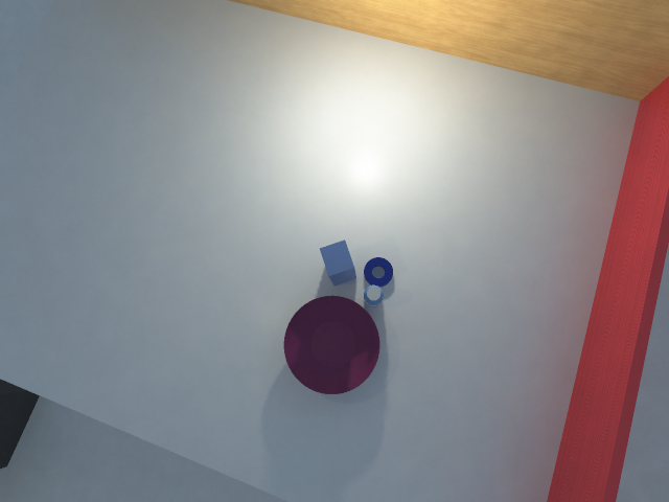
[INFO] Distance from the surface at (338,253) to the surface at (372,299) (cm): 12.9 centimeters
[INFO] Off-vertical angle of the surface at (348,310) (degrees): 46°
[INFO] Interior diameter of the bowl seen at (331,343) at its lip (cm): 21.2 centimeters
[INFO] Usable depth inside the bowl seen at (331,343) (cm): 5.5 centimeters
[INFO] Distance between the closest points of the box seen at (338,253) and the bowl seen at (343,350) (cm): 3.0 centimeters
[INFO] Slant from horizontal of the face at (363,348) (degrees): 38°
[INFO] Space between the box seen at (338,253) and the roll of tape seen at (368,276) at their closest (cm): 1.9 centimeters
